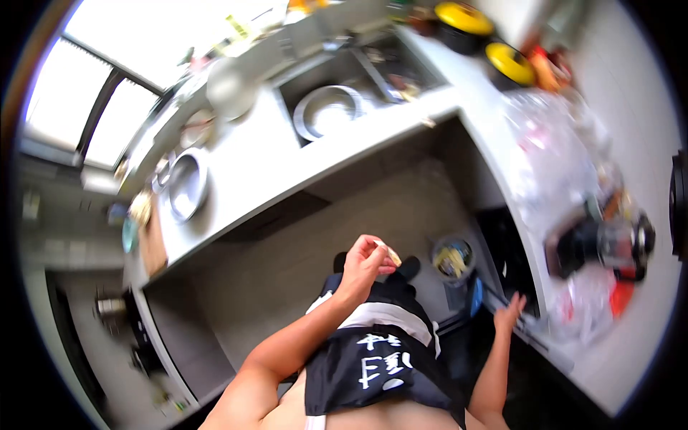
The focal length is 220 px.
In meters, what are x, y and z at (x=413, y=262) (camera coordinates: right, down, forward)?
(0.373, 0.340, 1.273)

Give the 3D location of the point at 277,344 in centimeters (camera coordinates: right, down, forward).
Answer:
(-12.7, 23.6, 30.6)

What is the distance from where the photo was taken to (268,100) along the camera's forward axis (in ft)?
2.615

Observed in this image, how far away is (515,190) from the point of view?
1.921 feet

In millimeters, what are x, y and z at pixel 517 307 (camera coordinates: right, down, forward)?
(478, 291, 450)

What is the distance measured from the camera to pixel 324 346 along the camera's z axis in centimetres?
35.1

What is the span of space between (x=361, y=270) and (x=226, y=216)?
0.651m

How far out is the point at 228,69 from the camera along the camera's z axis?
72.1cm

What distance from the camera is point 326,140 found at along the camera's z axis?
767 millimetres

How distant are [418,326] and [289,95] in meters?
0.991

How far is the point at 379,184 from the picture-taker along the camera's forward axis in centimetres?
130.5

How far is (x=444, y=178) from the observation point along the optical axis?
3.882ft

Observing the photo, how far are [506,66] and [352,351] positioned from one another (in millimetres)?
907

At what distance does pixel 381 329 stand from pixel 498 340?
0.333 m

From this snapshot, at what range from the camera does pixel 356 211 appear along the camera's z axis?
1385mm

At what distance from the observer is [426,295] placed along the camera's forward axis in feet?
3.989

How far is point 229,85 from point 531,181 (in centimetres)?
123.8
